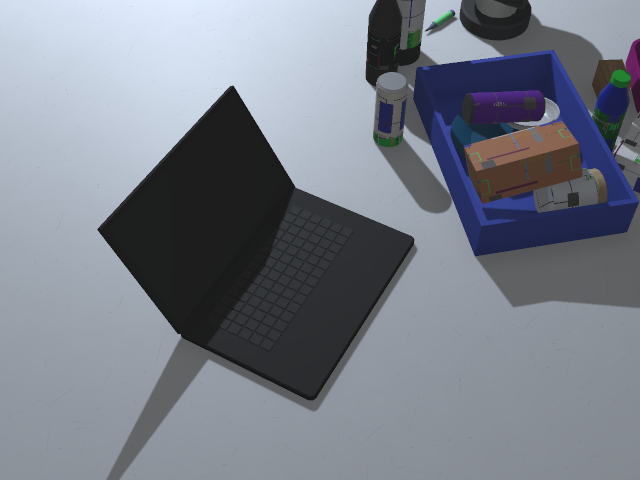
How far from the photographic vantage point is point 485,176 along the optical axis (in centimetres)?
144.8

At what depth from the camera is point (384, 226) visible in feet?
4.95

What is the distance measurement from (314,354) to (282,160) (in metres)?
0.41

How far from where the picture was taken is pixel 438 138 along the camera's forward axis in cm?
159.3

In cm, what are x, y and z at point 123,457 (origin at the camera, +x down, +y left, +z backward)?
(29.6, 26.7, -126.2)

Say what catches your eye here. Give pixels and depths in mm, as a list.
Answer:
- laptop [252, 253]: 1473 mm
- box [523, 161]: 1440 mm

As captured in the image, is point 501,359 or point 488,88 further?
point 488,88

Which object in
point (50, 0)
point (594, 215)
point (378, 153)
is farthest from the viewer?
point (50, 0)

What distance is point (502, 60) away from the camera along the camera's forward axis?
168.2 centimetres

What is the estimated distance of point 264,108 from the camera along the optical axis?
170.4cm

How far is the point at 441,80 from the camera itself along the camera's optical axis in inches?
66.51

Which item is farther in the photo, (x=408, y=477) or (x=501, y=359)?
(x=501, y=359)

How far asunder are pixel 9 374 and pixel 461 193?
2.458 feet

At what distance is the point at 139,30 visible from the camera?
184.6cm

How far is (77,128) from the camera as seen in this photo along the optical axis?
166.8cm

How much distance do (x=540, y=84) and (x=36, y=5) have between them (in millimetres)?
1022

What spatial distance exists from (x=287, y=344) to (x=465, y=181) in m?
0.39

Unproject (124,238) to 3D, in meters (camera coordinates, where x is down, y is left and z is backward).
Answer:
(-0.002, 0.274, -1.302)
